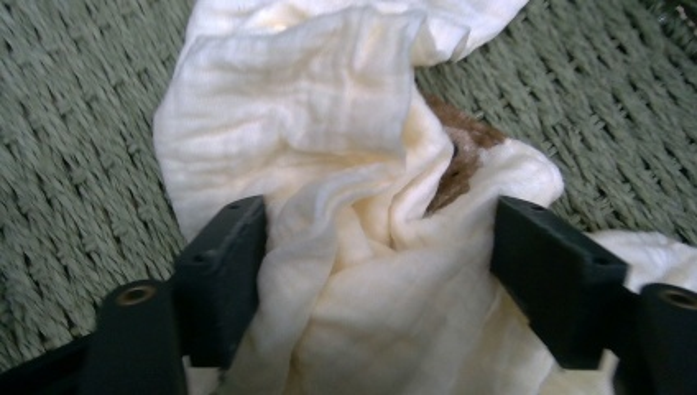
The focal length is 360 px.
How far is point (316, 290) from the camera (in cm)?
8.3
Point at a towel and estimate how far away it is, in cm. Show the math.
Pixel: (298, 122)
Opposite edges: (172, 198), (560, 195)
Apparent size = √((560 - 172)² + (198 - 195)²) = 388 px
True size ≈ 10.7 cm
Distance = focal length × true size / apparent size = 360 × 10.7 / 388 = 9.9 cm
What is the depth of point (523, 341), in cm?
8.6
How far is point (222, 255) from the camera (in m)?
0.07
